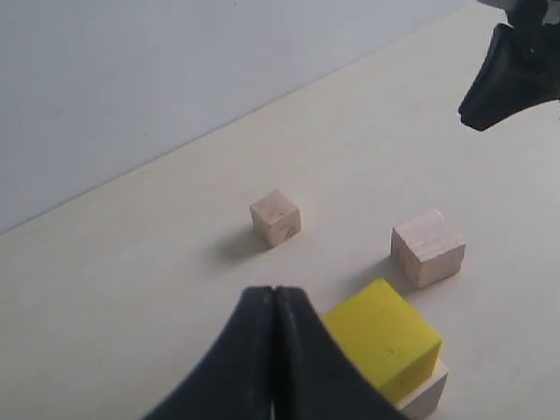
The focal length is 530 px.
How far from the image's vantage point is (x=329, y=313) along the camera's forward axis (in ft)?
1.215

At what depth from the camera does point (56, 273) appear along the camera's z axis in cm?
59.2

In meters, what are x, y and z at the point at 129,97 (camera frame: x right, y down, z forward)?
(-0.177, -0.133, 0.615)

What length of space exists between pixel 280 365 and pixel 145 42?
1.809 feet

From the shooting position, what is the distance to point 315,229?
1.951ft

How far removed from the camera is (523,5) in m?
0.283

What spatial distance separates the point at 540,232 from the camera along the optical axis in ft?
1.851

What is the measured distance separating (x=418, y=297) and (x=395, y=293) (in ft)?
0.546

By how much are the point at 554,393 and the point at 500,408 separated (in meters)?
0.048

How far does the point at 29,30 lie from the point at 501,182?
1.729 feet

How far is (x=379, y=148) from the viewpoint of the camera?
2.192ft

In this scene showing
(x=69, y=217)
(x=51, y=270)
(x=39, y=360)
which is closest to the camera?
(x=39, y=360)

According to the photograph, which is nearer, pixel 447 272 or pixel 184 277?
pixel 447 272

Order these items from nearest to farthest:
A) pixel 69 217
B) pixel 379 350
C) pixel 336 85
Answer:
1. pixel 379 350
2. pixel 69 217
3. pixel 336 85

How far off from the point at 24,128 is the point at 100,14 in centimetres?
14.9

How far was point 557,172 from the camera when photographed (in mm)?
614

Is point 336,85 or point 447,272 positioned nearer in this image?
point 447,272

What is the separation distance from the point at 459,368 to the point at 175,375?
257 mm

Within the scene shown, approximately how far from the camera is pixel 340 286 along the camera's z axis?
545 millimetres

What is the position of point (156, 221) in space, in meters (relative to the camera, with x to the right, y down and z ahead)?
(-0.146, 0.014, 0.626)

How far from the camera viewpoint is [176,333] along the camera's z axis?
53.0cm

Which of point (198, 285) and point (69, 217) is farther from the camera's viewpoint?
point (69, 217)

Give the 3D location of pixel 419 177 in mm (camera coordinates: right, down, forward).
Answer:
(166, -38, 630)
